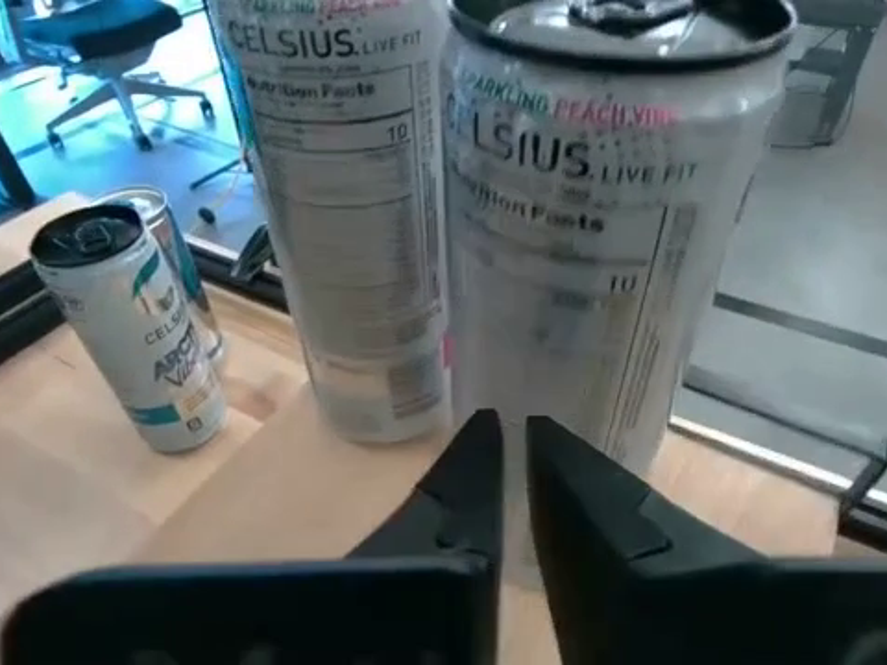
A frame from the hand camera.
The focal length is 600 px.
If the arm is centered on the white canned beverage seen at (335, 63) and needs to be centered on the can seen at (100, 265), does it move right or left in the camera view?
left
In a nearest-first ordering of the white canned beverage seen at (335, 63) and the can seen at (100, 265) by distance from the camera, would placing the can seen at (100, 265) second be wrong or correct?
correct
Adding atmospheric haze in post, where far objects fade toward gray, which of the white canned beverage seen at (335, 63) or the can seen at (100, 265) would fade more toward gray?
the can
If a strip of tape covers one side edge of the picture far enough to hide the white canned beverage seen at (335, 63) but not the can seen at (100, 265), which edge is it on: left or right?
right
